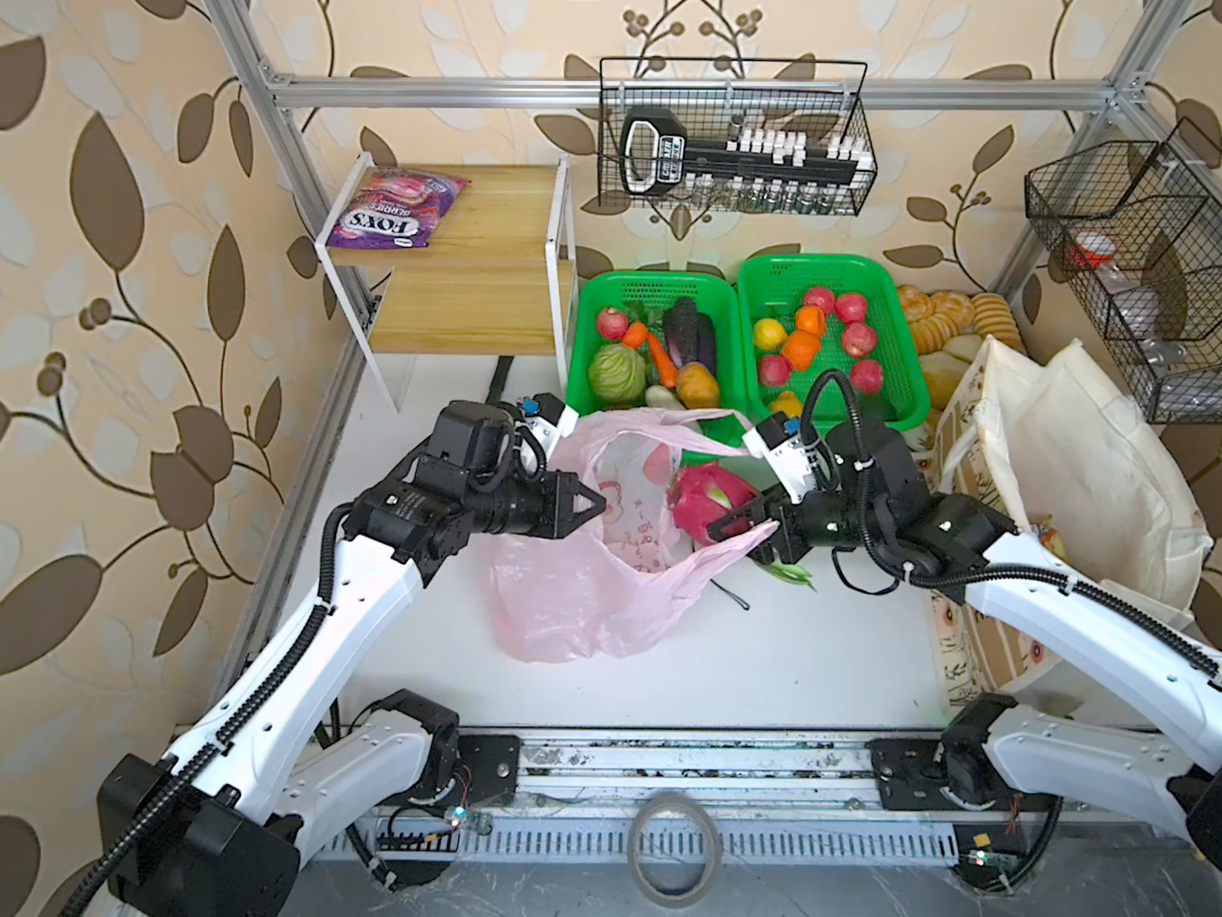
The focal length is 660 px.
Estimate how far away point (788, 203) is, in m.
0.899
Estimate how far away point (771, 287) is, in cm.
118.5
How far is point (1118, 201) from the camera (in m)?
0.894
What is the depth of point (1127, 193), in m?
0.875
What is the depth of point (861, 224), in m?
1.125
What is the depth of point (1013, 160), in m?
1.024
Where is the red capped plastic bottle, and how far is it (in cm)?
(1097, 249), 81.7 cm
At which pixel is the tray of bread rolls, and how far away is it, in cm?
(947, 329), 112.4 cm
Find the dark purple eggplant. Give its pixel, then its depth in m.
(688, 334), 1.095 m
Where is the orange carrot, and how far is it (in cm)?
(635, 334), 113.9 cm
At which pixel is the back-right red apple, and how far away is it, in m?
(851, 308), 1.153 m
